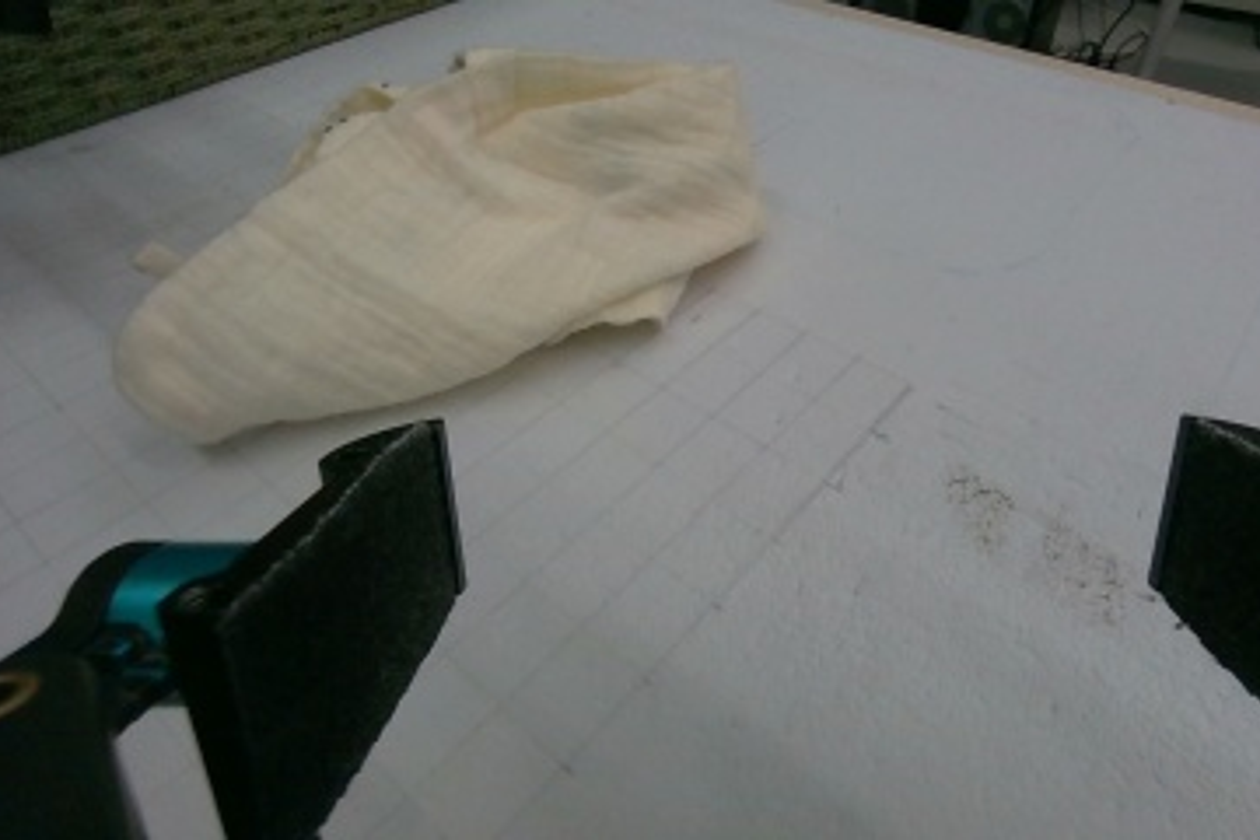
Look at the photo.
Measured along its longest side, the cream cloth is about 7 inches.
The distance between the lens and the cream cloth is 9 inches.
